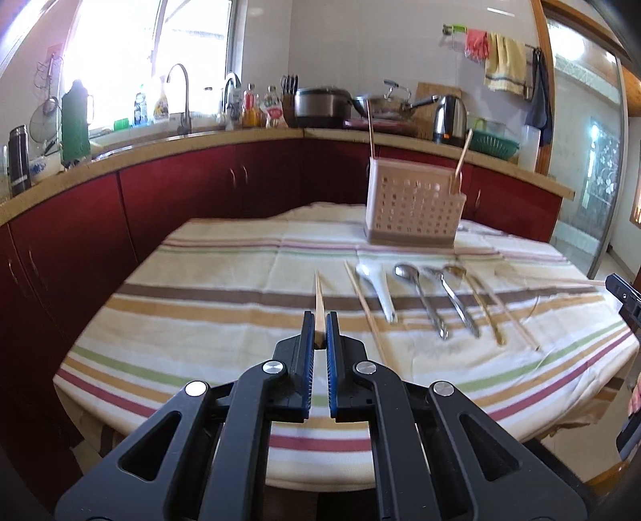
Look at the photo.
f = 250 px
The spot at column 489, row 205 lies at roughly seventy-two centimetres from the camera.
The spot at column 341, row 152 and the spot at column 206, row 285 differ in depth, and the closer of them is the spot at column 206, row 285.
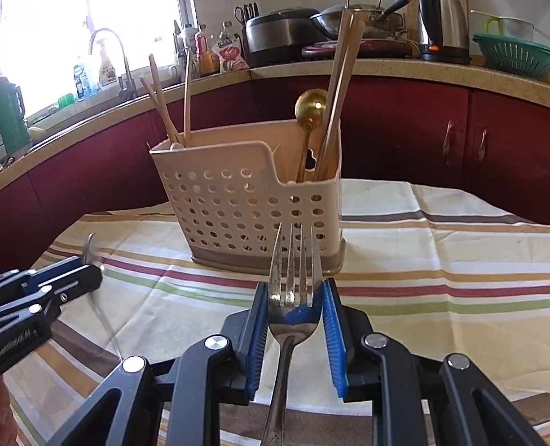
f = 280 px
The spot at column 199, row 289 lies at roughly twenty-nine centimetres from the camera.
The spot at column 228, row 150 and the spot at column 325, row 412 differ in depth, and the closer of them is the spot at column 325, row 412.
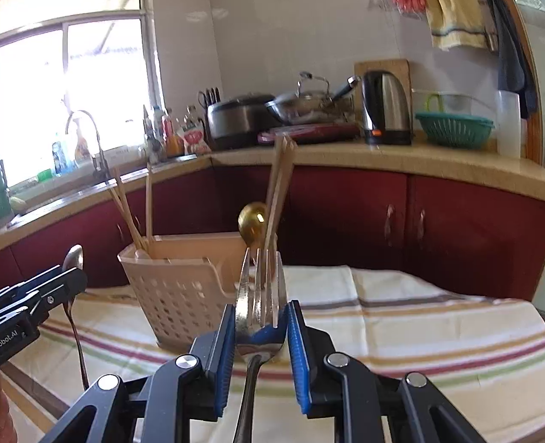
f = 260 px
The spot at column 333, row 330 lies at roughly thirty-two centimetres from the camera.
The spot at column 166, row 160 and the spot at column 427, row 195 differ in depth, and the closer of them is the spot at column 427, row 195.
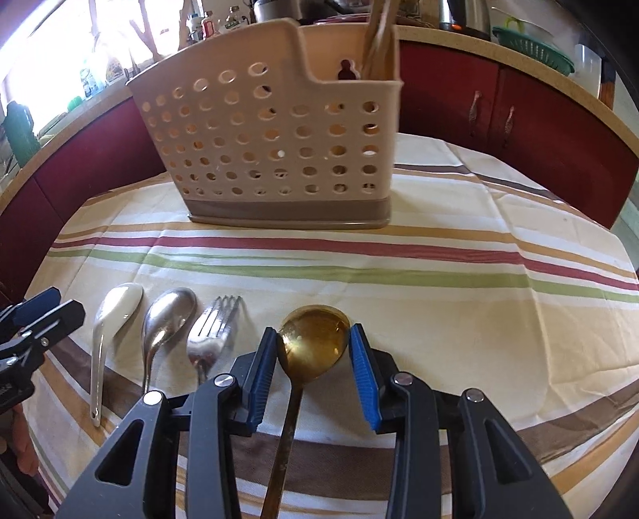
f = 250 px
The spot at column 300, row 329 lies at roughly twelve centimetres from the camera.
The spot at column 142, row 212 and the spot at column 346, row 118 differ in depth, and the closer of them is the spot at column 346, row 118.
